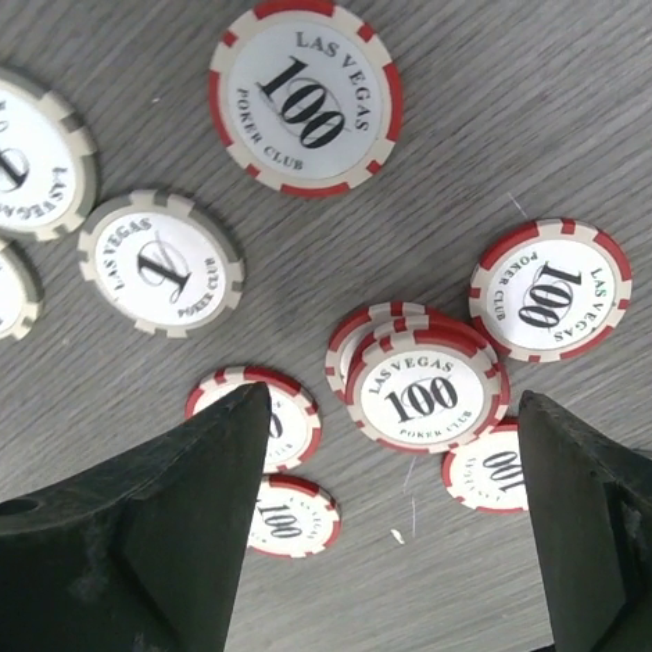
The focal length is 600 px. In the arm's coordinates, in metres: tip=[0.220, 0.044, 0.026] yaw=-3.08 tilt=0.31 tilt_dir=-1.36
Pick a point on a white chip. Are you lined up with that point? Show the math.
White chip: at (3, 139)
Where the gripper would land: (390, 389)
Gap right in the image ≈ -0.083 m
Gap up in the image ≈ 0.061 m
Image right, in the arm's axes = (cos(yaw), sin(yaw)) = (cos(-3.08), sin(-3.08)) = (-0.998, -0.062)
Image up, in the arm's axes = (-sin(yaw), cos(yaw)) = (0.062, -0.998)
Move = gap right × image right + gap up × image up = -0.083 × (-0.998, -0.062) + 0.061 × (0.062, -0.998) = (0.087, -0.056) m
Goal = tip + move = (0.220, 0.044) + (0.087, -0.056) = (0.307, -0.012) m
Length of the move = √(0.087² + (-0.056)²) = 0.103 m
Lined up (within 0.02 m)? 0.103 ≥ 0.02, so no
